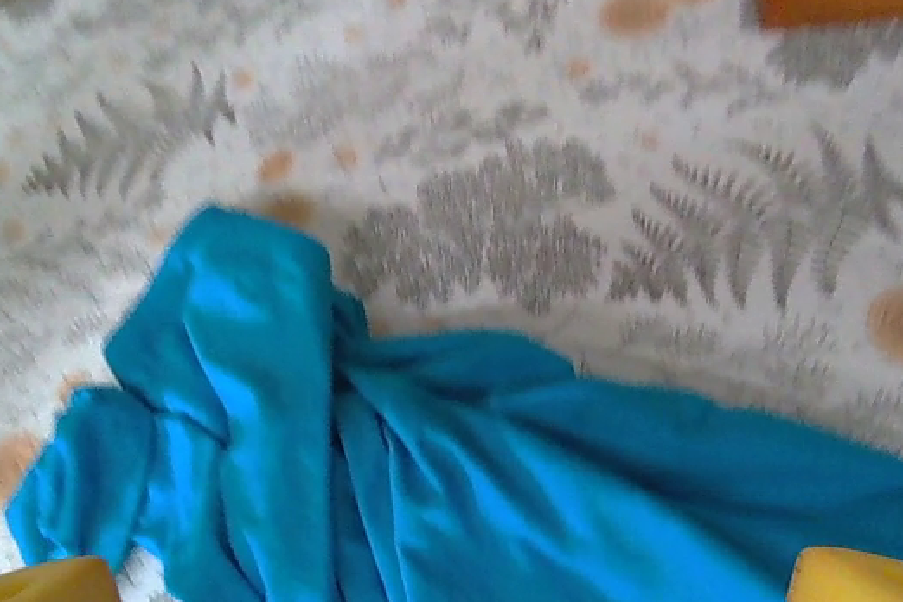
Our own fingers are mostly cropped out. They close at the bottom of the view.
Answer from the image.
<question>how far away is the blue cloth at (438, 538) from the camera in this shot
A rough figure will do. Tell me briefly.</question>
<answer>Roughly 25 centimeters.</answer>
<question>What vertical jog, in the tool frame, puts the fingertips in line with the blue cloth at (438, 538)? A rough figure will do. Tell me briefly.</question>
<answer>You'd move 11 centimeters down.</answer>
